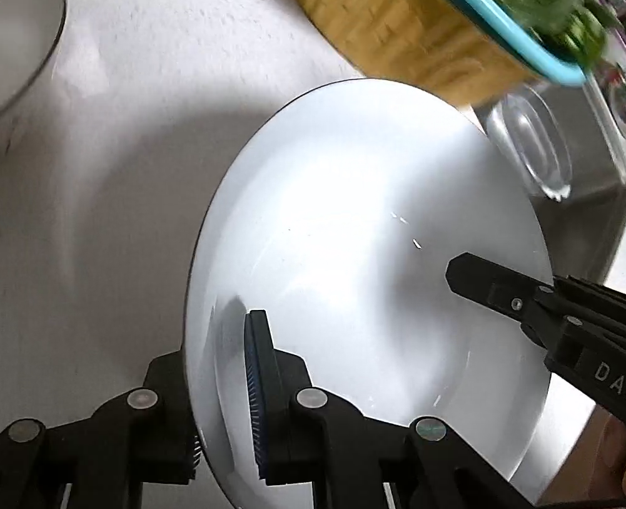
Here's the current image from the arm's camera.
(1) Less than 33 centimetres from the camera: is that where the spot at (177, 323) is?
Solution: Yes.
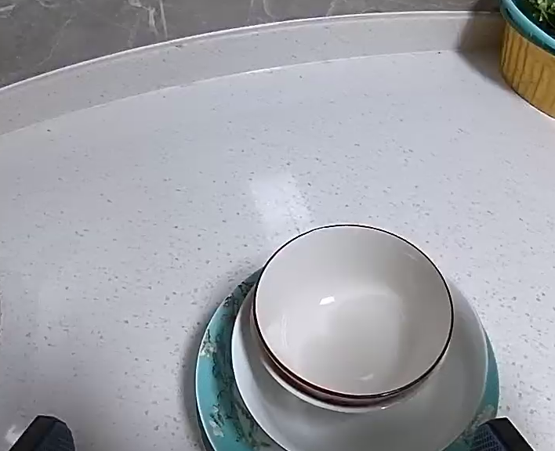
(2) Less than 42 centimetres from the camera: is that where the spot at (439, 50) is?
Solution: No.
